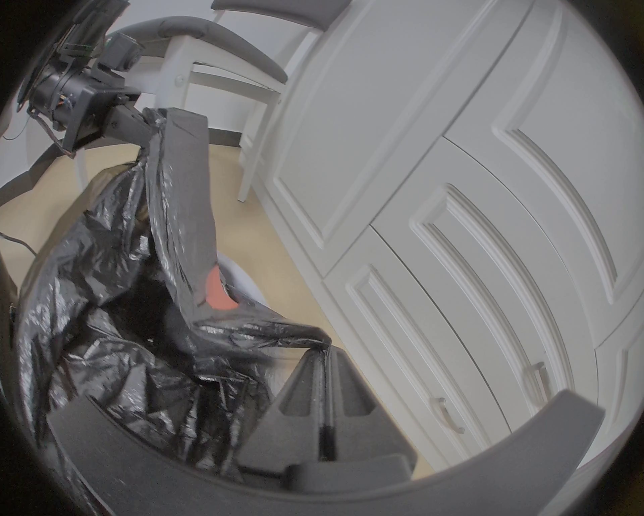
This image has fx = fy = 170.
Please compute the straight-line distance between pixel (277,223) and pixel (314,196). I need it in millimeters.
196 mm
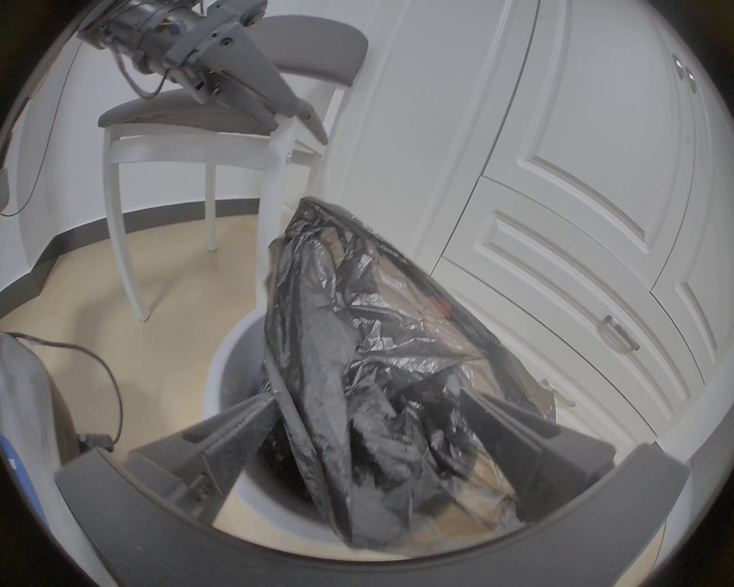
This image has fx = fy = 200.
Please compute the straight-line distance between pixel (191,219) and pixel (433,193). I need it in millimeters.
1029 mm
